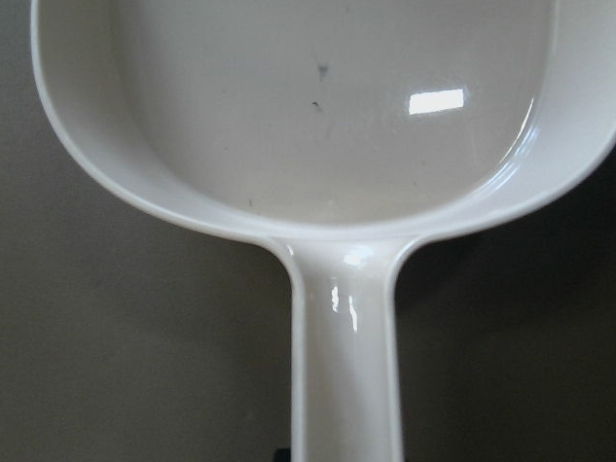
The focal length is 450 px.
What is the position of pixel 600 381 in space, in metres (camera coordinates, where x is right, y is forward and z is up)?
(0.134, 0.205, -0.069)

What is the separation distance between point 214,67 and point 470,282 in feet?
0.503

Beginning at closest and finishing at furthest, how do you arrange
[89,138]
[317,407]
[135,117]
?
1. [317,407]
2. [89,138]
3. [135,117]

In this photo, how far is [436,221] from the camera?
18.6cm

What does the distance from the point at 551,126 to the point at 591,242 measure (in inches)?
2.38

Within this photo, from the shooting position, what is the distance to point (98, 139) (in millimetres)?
173

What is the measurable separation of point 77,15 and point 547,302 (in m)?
0.240

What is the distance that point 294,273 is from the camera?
13.4cm

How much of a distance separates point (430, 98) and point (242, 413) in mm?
166

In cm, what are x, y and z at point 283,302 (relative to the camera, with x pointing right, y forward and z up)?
(-1.1, 20.8, -3.3)

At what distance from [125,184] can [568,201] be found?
19.4 cm

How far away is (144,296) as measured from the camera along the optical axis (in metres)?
0.207

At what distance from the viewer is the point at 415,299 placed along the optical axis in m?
0.208

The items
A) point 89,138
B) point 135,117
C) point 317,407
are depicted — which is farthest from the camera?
point 135,117

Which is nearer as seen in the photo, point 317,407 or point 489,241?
point 317,407

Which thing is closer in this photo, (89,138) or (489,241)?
(89,138)

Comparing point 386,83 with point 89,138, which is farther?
point 386,83

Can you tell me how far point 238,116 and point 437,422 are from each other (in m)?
0.165

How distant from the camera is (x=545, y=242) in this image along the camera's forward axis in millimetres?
210

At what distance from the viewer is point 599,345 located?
0.206 metres

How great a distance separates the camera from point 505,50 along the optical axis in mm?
208

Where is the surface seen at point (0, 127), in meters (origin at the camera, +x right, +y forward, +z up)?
(-0.145, 0.213, 0.049)

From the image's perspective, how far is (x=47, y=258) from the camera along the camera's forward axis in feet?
0.684
